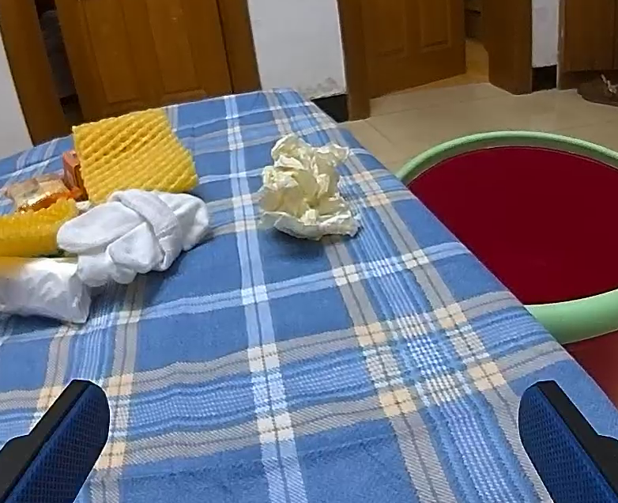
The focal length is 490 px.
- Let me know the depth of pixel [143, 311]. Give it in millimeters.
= 244
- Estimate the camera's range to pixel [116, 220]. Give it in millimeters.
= 255
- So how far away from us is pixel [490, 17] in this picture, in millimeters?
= 2232
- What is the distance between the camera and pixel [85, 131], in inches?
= 12.5
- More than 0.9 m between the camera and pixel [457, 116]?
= Yes
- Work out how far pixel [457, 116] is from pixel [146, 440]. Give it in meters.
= 2.032
